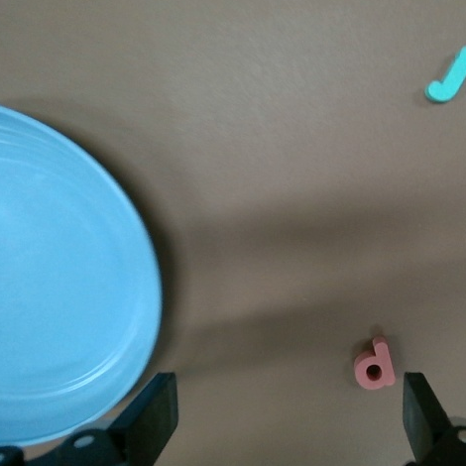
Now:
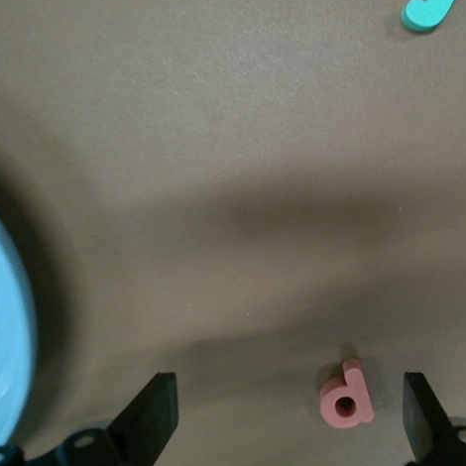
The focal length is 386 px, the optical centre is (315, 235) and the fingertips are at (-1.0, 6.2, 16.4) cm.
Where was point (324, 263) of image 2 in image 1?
[360, 262]
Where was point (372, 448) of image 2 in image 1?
[392, 407]
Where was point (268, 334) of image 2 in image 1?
[317, 314]
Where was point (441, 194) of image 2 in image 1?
[449, 215]
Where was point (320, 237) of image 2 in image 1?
[358, 242]
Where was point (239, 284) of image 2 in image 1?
[298, 275]
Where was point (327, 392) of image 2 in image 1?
[360, 361]
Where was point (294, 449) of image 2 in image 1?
[333, 406]
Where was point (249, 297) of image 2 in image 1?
[305, 286]
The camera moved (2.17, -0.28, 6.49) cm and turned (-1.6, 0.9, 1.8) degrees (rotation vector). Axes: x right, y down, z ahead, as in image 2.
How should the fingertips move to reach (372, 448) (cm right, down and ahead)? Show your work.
In image 1: (392, 407)
Lens distortion: small
Corrected for the turn = (392, 407) rotated by (1.6, -0.9, -1.8) degrees = (390, 391)
Parallax in y = 391 - 448 = -57 px
Pixels from centre = 391 - 235 = 156 px
Depth = (focal length * move down - pixels from centre * move ahead) / parallax = (386 * (-0.28) - 156 * 6.49) / (-57) = (-108.08 - 1012.44) / (-57) = -1120.52 / (-57) = 19.7 cm
Right of the camera: about 2.9 cm
Down from the camera: about 11.1 cm
From the fingertips = (right, down, depth) - fingertips = (2.9, 11.1, 19.7) - (-1.0, 6.2, 16.4) = (3.9, 4.9, 3.3) cm
Is that point where the fingertips would close? no
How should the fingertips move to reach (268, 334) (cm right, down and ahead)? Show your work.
In image 1: (317, 314)
Lens distortion: small
Corrected for the turn = (317, 314) rotated by (1.6, -0.9, -1.8) degrees = (313, 303)
Parallax in x = 313 - 268 = 45 px
Pixels from centre = 313 - 315 = -2 px
Depth = (focal length * move right - pixels from centre * move ahead) / parallax = (386 * 2.17 - (-2) * 6.49) / 45 = (837.62 - (-12.98)) / 45 = 850.6 / 45 = 18.9 cm
Right of the camera = (x - centre x) * depth / focal length = (268 - 315) * 18.9 / 386 = -2.3 cm
Down from the camera = (y - centre y) * depth / focal length = (334 - 235) * 18.9 / 386 = 4.8 cm
From the fingertips = (right, down, depth) - fingertips = (-2.3, 4.8, 18.9) - (-1.0, 6.2, 16.4) = (-1.3, -1.4, 2.5) cm
Is that point where the fingertips would close? no
